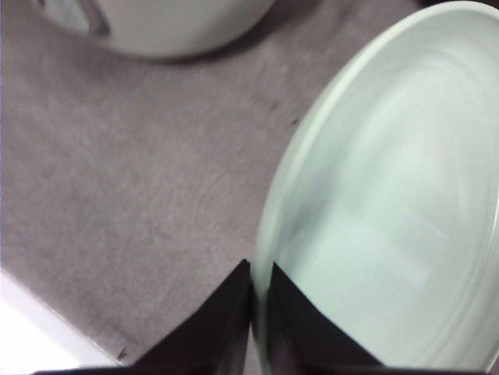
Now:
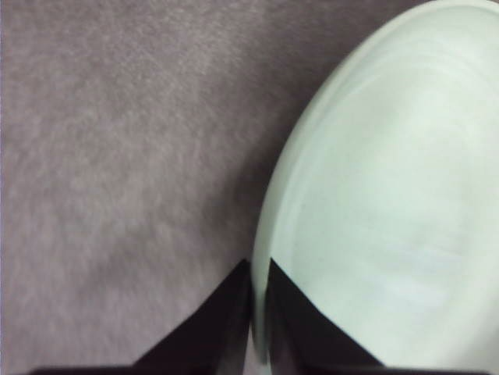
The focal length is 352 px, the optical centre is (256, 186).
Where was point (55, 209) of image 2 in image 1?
[105, 231]
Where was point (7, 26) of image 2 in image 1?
[90, 152]
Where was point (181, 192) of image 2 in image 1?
[164, 219]
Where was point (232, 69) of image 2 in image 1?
[189, 157]
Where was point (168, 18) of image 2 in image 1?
[159, 140]
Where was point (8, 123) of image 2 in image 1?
[88, 192]
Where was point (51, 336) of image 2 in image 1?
[99, 297]
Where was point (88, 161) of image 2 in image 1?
[121, 207]
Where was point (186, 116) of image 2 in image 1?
[167, 181]
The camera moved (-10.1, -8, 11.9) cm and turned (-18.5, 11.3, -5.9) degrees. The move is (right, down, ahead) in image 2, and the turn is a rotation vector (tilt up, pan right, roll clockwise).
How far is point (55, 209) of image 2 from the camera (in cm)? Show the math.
Same point in image 1: (105, 231)
Lens distortion: small
With the camera's turn undone = (105, 231) rotated by (18.5, -11.3, 5.9) degrees = (11, 92)
Shift in y = 92 - 209 = -117 px
Pixels from centre = 92 - 186 = -94 px
Depth = (focal length * move down - pixels from centre * move ahead) / shift = (352 * (-8) - (-94) * 11.9) / (-117) = (-2816 - (-1118.6)) / (-117) = -1697.4 / (-117) = 14.5 cm
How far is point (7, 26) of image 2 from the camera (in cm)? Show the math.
Same point in image 1: (90, 152)
Lens distortion: small
With the camera's turn undone = (90, 152) rotated by (18.5, -11.3, 5.9) degrees = (-18, -11)
Shift in y = -11 - 26 = -37 px
Pixels from centre = -11 - 186 = -197 px
Depth = (focal length * move down - pixels from centre * move ahead) / shift = (352 * (-8) - (-197) * 11.9) / (-37) = (-2816 - (-2344.3)) / (-37) = -471.7 / (-37) = 12.7 cm
